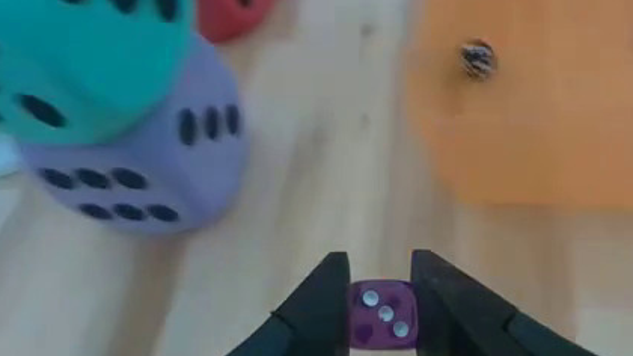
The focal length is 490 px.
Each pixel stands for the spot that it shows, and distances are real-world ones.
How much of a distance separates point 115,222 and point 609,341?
232 mm

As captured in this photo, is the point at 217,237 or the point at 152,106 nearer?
the point at 152,106

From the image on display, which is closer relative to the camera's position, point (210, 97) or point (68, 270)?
point (210, 97)

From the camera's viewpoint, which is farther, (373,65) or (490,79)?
(373,65)

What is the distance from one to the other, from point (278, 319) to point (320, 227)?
6.46 inches

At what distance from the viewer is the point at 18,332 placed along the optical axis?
0.825 ft

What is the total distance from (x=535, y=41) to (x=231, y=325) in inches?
8.52

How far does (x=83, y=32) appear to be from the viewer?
0.154 metres

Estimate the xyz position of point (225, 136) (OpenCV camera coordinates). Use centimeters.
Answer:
(-4.6, -2.1, 25.0)

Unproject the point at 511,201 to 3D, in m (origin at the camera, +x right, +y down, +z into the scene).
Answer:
(0.087, 0.010, 0.215)

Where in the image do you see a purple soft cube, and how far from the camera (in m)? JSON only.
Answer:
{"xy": [146, 160], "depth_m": 0.203}

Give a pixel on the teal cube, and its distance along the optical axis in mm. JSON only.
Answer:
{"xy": [18, 14], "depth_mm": 139}

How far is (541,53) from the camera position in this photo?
25.7 cm

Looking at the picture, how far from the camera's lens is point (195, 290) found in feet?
0.774

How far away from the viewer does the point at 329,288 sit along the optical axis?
8.3 cm

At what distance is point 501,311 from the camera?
2.87 inches

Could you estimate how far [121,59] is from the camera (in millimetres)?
169

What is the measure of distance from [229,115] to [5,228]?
6.36 inches

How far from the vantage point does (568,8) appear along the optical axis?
10.67 inches
